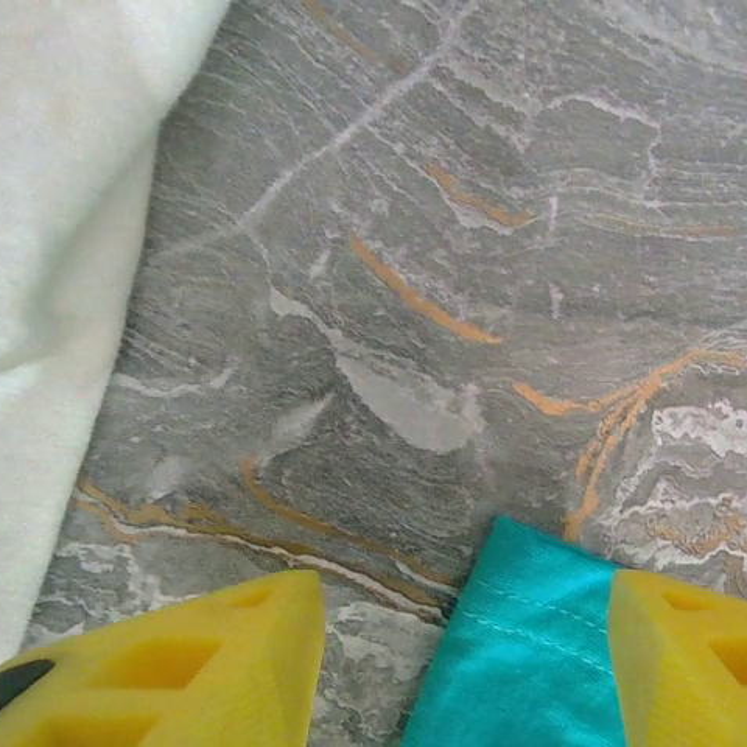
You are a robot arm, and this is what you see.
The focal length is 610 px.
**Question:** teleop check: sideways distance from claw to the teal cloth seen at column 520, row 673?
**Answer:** Right 1.0 centimetres.

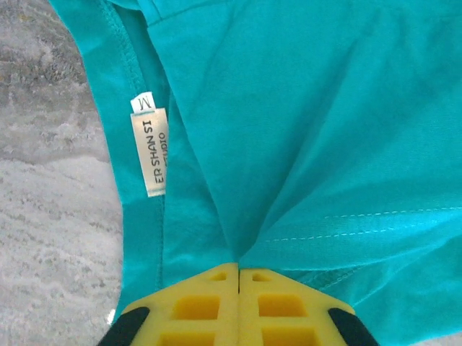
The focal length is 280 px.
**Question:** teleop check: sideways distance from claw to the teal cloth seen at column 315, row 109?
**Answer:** Right 3.3 centimetres.

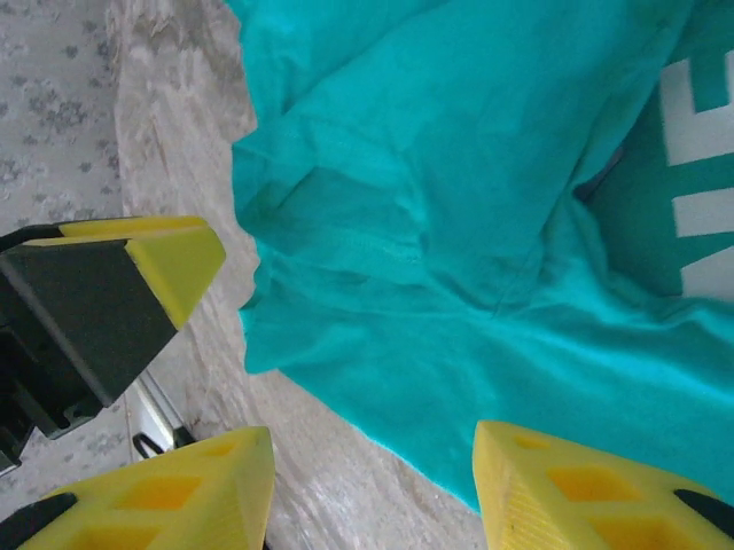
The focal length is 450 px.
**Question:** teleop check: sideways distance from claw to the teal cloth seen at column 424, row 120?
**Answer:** Right 1.5 centimetres.

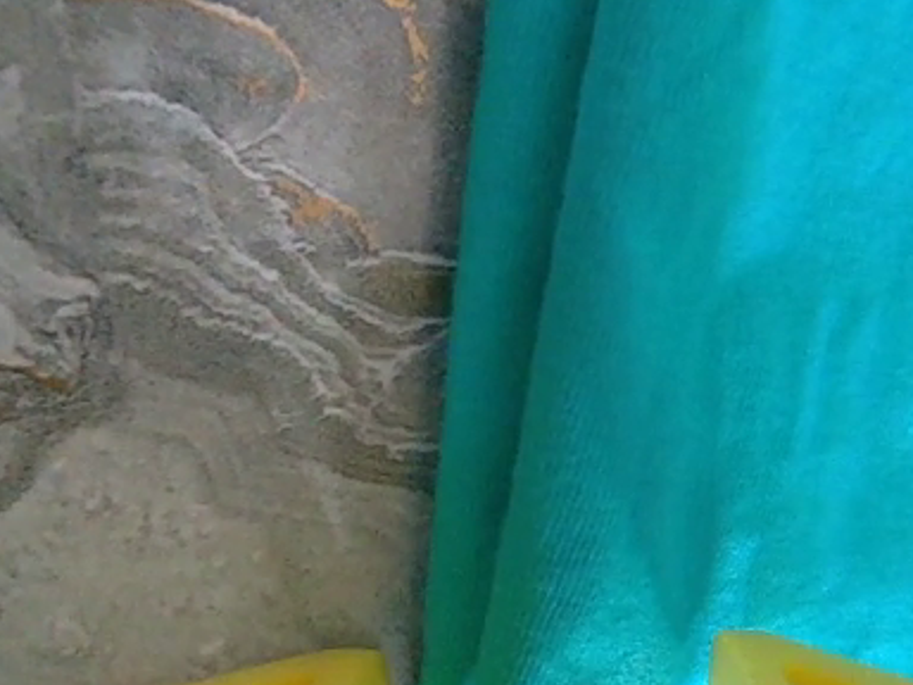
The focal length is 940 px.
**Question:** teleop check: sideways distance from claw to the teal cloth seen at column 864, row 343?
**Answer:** Right 3.5 centimetres.

